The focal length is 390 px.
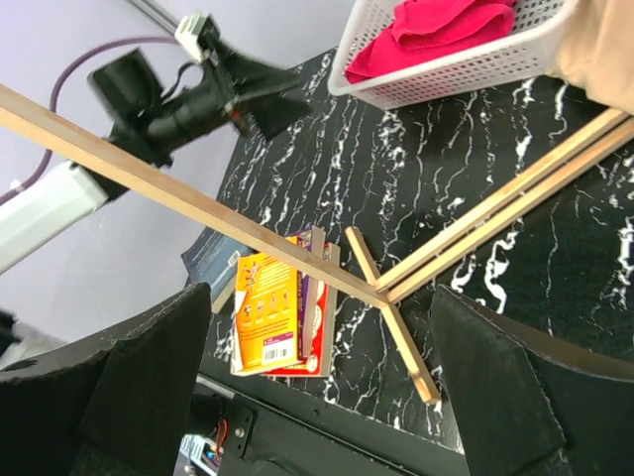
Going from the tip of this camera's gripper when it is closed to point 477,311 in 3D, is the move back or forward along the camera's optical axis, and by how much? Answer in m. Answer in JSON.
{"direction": "back", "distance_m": 0.039}

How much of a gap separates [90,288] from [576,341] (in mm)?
835

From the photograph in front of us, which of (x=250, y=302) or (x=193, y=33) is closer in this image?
(x=193, y=33)

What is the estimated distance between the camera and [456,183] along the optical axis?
0.517 m

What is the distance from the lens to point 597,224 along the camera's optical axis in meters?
0.386

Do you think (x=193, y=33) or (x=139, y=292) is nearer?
(x=193, y=33)

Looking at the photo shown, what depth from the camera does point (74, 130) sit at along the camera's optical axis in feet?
0.834

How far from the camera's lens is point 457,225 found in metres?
0.444

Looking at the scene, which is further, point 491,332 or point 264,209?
point 264,209

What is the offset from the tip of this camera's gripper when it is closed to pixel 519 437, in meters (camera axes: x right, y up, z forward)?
(0.044, -0.023, -0.067)

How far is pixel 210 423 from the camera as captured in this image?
24.55 inches

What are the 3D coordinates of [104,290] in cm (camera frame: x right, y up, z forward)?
(-45.5, -10.0, 81.0)

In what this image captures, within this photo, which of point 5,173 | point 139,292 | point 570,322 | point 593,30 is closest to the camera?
point 570,322

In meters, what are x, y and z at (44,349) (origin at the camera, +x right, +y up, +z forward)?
(-0.323, -0.125, 0.447)

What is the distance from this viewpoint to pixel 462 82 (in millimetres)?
530

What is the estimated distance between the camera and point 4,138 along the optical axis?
69.8 cm

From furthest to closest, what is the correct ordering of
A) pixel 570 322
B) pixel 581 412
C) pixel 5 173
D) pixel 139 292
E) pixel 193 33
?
pixel 139 292 > pixel 5 173 > pixel 193 33 > pixel 570 322 > pixel 581 412

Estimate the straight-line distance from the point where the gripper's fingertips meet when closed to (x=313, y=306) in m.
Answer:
0.428

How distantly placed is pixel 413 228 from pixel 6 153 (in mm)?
735

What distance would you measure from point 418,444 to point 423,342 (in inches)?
4.40

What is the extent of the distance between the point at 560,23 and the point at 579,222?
0.657 ft

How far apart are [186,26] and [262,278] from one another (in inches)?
14.46

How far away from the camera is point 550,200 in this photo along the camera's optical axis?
1.398ft

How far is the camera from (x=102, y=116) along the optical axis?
2.658 feet

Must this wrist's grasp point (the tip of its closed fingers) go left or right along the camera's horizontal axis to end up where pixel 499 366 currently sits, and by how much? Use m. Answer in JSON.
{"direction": "right", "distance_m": 0.044}

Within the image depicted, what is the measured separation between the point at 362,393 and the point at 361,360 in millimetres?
41

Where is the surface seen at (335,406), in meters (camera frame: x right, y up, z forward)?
(0.019, -0.219, 0.517)
